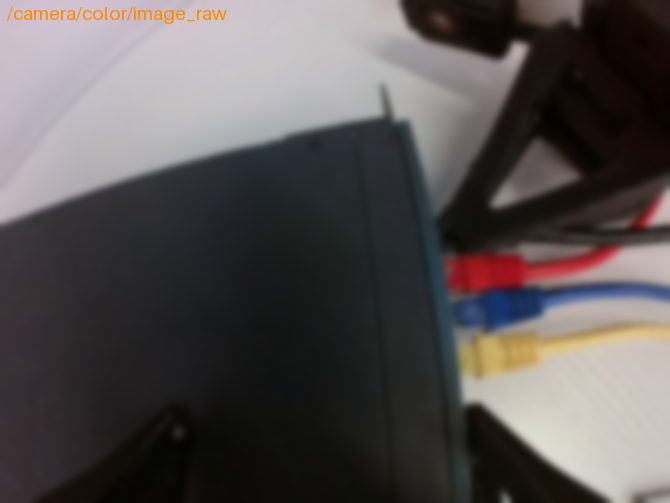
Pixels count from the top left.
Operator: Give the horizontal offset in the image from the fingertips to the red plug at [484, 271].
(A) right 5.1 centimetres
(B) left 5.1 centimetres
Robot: (A)
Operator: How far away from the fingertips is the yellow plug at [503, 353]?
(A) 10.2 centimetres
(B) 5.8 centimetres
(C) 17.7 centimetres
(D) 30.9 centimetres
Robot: (B)
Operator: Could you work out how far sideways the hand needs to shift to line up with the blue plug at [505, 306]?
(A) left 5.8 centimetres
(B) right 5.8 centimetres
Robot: (B)
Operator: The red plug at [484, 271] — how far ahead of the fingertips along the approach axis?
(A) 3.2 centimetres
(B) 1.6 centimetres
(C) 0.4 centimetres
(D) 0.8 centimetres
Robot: (A)
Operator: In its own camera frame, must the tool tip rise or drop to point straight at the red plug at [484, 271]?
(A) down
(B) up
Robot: (B)
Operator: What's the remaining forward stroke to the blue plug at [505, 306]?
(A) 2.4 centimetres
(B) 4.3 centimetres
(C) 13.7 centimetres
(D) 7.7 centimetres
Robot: (A)
